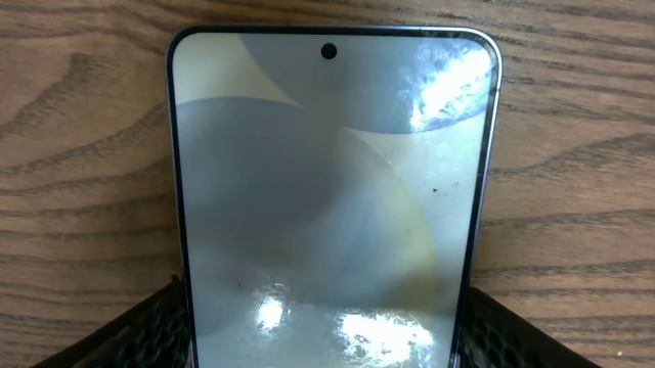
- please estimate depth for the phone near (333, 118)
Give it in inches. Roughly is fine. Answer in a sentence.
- The phone sits 3 inches from the camera.
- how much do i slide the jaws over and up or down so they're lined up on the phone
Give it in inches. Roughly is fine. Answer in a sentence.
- The gripper is lined up with the phone once it moves 0 inches right and 2 inches up.
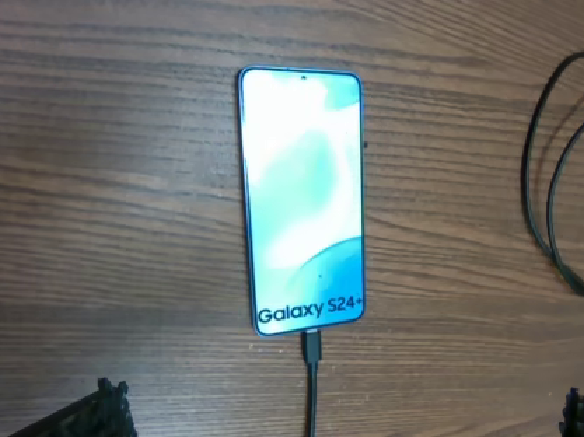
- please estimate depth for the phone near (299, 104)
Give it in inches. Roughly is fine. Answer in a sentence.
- The phone sits 10 inches from the camera.
